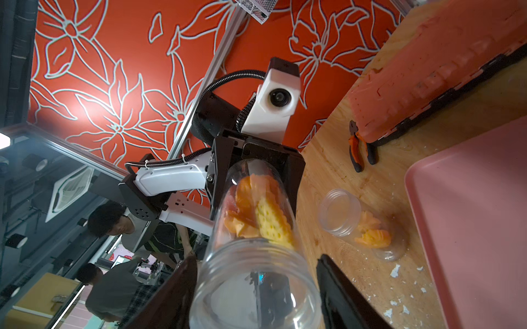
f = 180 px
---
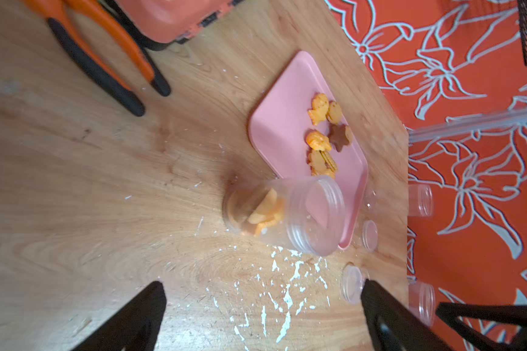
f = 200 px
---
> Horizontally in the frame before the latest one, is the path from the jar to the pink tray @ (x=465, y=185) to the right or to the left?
Right
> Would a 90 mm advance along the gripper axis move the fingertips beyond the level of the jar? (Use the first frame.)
No
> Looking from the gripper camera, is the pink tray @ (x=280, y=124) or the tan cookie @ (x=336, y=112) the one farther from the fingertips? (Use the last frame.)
The tan cookie
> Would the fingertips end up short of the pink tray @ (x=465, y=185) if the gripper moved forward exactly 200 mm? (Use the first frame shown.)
No
